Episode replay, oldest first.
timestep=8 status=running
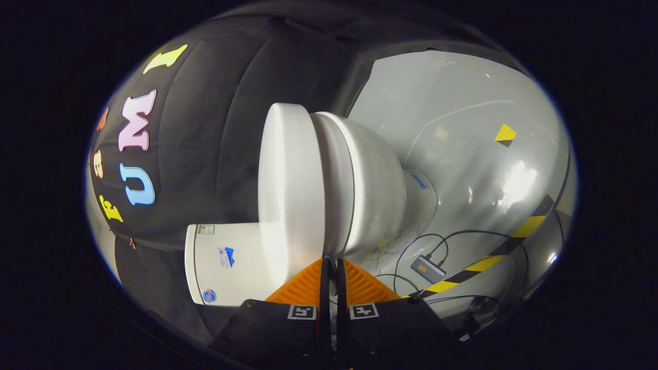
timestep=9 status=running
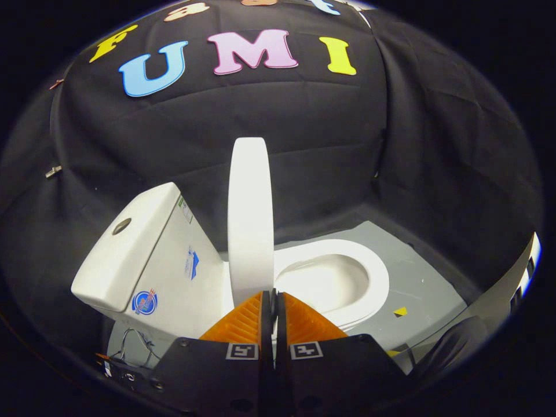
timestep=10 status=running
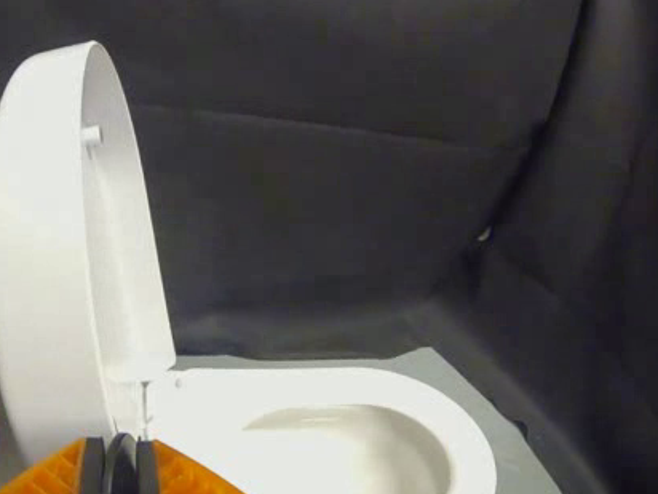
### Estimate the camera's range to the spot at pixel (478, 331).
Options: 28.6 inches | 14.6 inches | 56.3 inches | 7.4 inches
56.3 inches

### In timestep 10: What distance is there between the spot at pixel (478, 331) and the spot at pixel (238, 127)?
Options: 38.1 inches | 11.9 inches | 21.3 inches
38.1 inches

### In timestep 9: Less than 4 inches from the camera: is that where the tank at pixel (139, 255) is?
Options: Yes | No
No

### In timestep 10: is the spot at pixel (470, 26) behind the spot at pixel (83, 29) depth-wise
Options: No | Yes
Yes

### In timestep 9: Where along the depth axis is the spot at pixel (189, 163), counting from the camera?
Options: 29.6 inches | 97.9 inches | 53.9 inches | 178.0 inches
29.6 inches

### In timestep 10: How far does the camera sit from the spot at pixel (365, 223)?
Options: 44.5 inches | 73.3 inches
44.5 inches

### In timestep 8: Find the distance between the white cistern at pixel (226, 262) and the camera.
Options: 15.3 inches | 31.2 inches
15.3 inches

